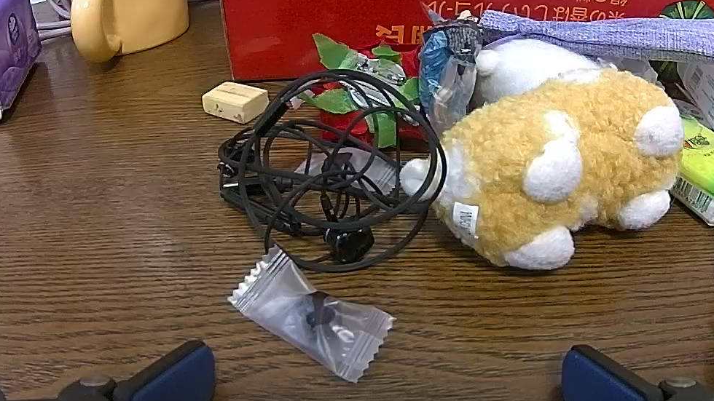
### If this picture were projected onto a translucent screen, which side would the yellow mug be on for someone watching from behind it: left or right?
right

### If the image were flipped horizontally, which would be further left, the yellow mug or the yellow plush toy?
the yellow plush toy

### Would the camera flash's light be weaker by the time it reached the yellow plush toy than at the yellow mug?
no

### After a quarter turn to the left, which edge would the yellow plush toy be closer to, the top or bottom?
top

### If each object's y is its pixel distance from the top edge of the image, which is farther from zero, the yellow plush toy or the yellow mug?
the yellow plush toy

